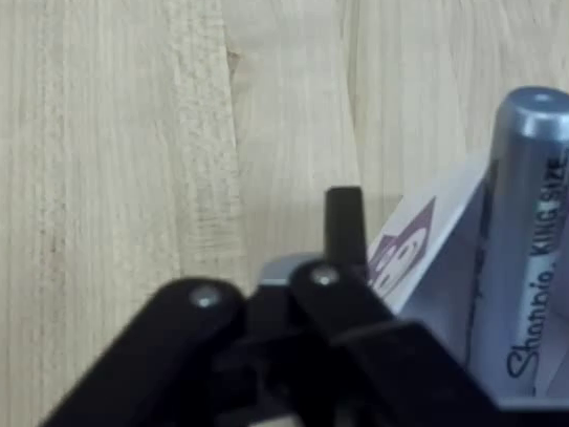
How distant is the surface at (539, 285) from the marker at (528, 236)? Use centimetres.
It's about 1.7 centimetres.
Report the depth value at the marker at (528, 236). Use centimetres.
Somewhere near 18.3 centimetres.
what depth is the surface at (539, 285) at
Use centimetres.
Estimated at 19.2 centimetres.
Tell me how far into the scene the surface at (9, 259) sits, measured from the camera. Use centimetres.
Depth: 24.3 centimetres.
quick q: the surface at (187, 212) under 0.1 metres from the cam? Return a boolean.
False
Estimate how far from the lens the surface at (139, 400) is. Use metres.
0.097 metres from the camera.
